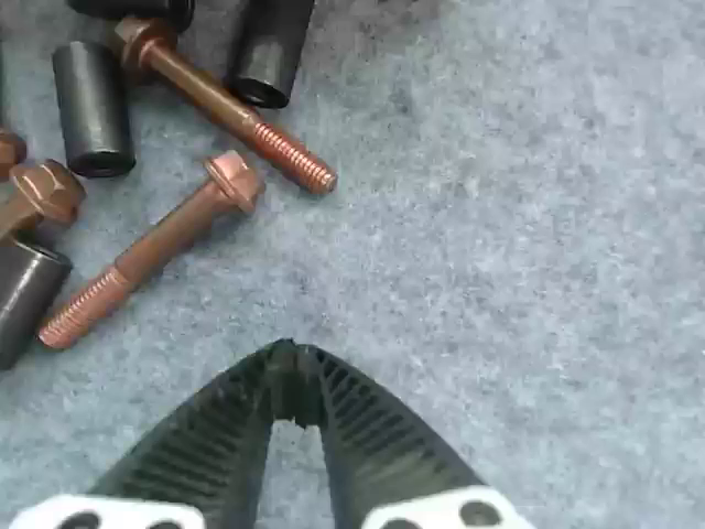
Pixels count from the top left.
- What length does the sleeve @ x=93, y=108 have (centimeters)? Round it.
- 4 centimetres
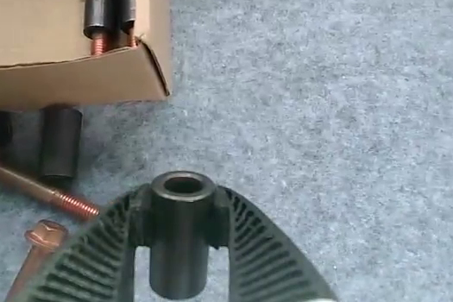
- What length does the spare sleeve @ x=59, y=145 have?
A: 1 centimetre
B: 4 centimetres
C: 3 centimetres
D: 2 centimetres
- B
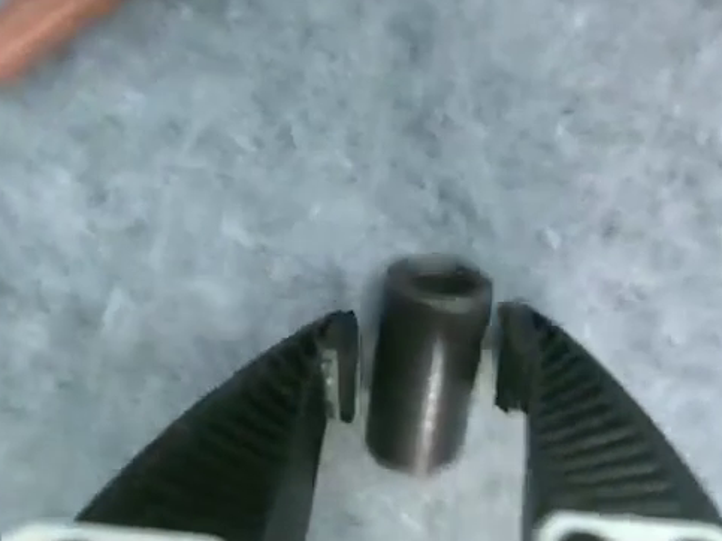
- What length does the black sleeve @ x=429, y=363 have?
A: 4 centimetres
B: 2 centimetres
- A
